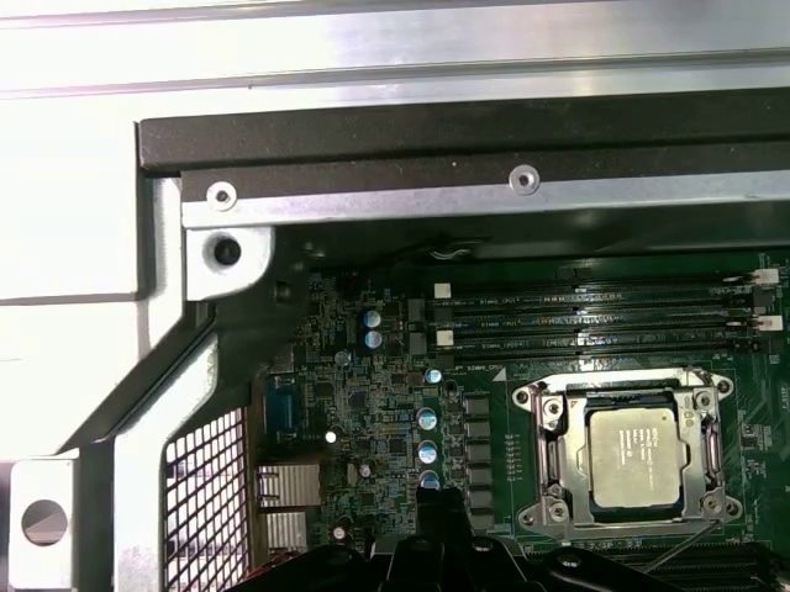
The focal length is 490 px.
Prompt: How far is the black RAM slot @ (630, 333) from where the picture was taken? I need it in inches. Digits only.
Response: 8.9

